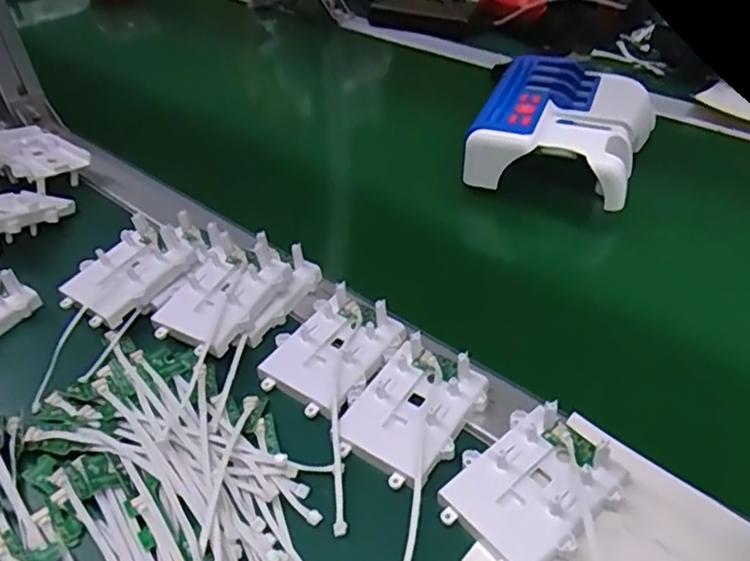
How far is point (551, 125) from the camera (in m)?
0.535
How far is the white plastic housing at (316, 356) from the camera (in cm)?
39.6
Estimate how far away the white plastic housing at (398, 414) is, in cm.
36.1
